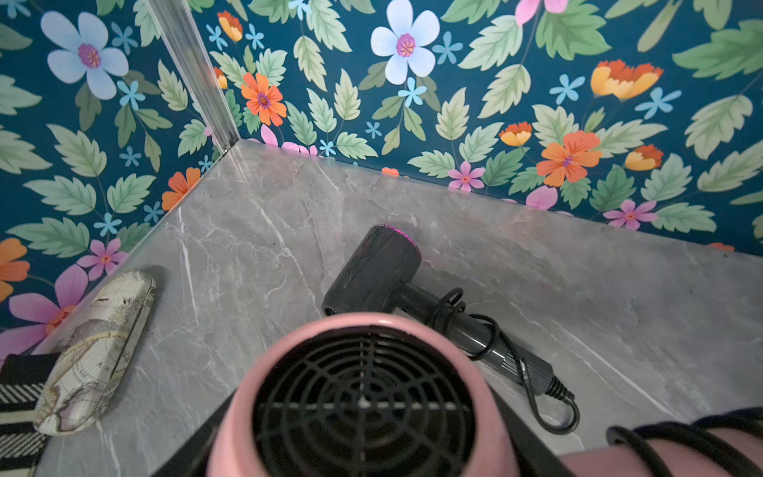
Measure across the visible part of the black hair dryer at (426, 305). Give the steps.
Real span ~ 23.3 cm
Edge pixels: (346, 263), (553, 372)
Apparent span = sqrt((553 - 346)**2 + (372 - 263)**2) = 234 px
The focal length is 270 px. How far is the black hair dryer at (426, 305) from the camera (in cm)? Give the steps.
Depth = focal length * real span / apparent span = 270 * 23.3 / 234 = 26.9 cm
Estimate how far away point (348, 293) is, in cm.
27.6
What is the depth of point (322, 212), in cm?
42.2
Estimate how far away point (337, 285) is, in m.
0.284
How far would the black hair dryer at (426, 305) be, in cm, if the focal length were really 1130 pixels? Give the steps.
Depth = focal length * real span / apparent span = 1130 * 23.3 / 234 = 112.5 cm
